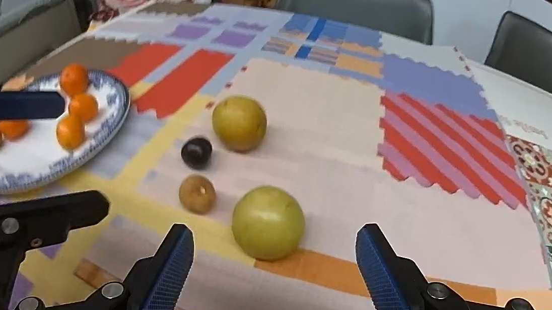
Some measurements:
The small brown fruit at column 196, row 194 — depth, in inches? 8.4 in
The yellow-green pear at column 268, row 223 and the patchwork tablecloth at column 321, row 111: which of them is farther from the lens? the patchwork tablecloth
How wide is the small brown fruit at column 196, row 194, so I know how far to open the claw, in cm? 2.8 cm
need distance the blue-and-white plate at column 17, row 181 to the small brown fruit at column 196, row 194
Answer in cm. 17.6 cm
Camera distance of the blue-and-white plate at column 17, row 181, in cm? 20.7 cm
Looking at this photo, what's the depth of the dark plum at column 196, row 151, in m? 0.251 m
